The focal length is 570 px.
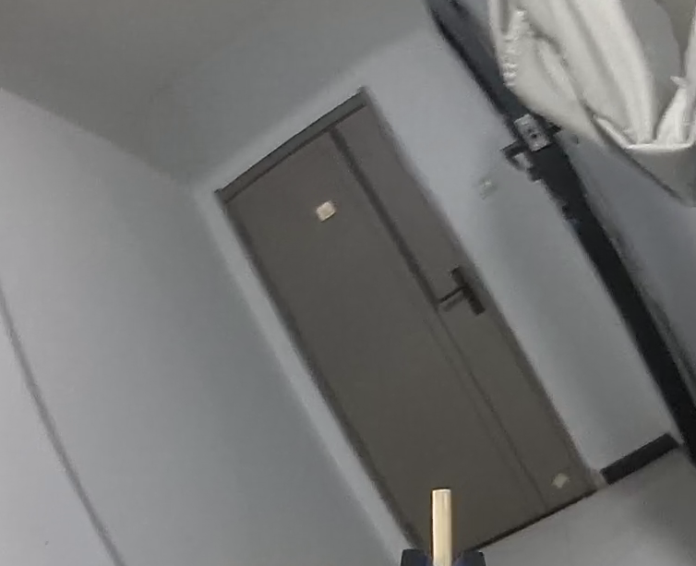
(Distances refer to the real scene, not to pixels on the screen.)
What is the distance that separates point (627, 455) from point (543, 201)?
3.565 ft

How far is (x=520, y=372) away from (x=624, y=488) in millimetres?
623

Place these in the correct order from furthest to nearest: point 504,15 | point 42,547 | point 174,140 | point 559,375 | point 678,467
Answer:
point 174,140 > point 559,375 > point 678,467 > point 42,547 > point 504,15

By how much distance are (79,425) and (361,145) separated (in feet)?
5.459

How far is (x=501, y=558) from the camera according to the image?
6.320 ft

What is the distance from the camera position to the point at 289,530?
1.734 meters

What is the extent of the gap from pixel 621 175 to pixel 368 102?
1.778 metres

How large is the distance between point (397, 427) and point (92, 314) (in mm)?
1351

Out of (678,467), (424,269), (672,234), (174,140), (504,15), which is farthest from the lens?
(174,140)

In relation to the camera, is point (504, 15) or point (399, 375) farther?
point (399, 375)

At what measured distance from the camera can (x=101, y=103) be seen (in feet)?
7.451

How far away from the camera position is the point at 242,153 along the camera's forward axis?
104.37 inches

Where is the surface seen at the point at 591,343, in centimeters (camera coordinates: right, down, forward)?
(95.0, 21.3, 209.2)

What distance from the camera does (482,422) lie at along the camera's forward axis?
222.1 cm

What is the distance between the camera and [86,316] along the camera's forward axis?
4.957 feet

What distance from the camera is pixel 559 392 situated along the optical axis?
2.125 metres

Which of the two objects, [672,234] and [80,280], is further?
[80,280]

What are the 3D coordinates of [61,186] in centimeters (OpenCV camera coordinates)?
(-96.4, -36.9, 174.2)

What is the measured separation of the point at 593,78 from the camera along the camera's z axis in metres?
0.312

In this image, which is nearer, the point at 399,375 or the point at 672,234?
the point at 672,234

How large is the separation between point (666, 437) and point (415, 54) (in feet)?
6.369

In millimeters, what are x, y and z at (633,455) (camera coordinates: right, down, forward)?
(1141, 661, 2000)

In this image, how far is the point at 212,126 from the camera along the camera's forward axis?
2.672 m
